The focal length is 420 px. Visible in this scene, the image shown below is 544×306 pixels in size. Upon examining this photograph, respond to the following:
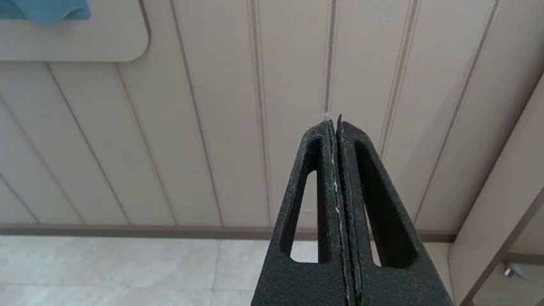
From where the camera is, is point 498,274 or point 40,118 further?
point 498,274

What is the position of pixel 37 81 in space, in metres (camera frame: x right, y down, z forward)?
(-0.390, -0.119, 0.717)

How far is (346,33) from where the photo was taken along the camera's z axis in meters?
0.63

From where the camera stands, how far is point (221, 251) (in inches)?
40.55

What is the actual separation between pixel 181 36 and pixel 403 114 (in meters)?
0.40

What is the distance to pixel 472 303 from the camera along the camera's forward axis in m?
0.91

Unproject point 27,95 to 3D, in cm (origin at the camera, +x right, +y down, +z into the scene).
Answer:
(-41.9, -9.9, 74.2)

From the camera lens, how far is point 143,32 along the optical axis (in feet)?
2.05

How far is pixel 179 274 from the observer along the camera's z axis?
0.99 metres

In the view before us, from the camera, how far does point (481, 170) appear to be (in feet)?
2.73

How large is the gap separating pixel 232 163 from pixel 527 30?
22.49 inches

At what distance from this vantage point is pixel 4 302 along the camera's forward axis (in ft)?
3.20

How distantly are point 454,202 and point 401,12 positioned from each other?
0.51m

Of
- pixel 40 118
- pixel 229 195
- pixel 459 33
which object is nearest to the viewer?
pixel 459 33

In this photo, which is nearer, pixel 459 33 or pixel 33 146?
pixel 459 33

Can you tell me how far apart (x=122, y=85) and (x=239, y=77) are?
200 mm

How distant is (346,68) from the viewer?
673mm

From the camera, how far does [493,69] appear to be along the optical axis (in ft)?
2.14

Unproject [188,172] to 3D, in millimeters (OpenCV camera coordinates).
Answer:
(-173, 40, 884)

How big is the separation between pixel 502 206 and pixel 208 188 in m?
0.59

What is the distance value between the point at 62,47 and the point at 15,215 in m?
0.56

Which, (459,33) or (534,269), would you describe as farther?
(534,269)

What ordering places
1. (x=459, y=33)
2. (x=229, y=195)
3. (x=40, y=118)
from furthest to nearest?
1. (x=229, y=195)
2. (x=40, y=118)
3. (x=459, y=33)
